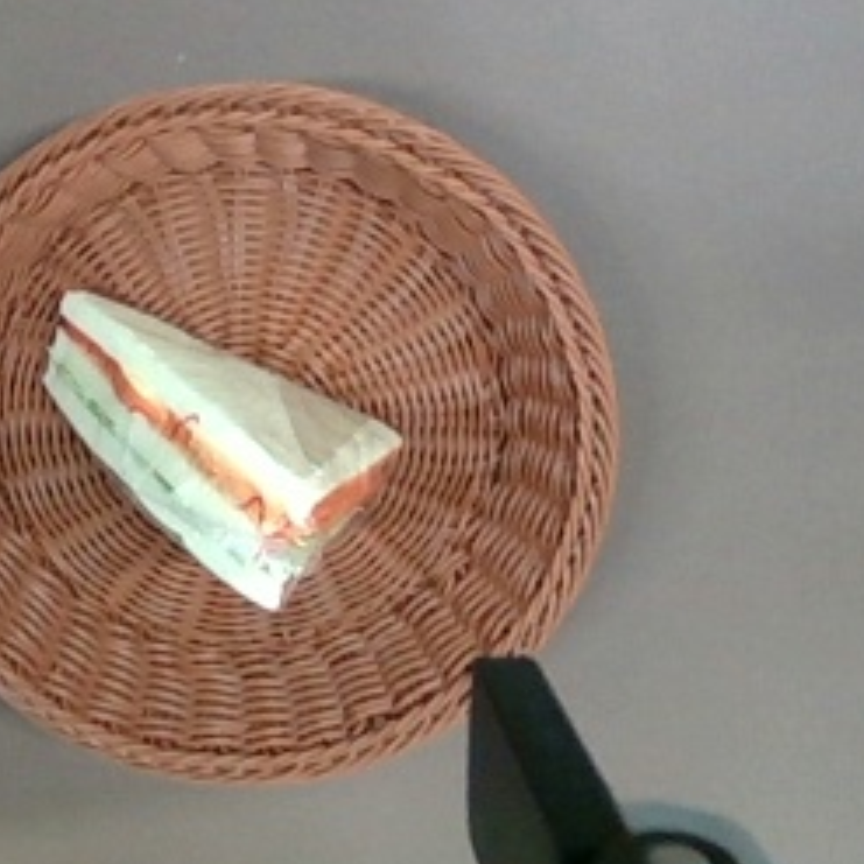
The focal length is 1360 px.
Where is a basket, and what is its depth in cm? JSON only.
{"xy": [323, 236], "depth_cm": 55.5}
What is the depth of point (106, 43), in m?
0.556
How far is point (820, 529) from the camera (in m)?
0.606
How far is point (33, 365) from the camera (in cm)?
56.8
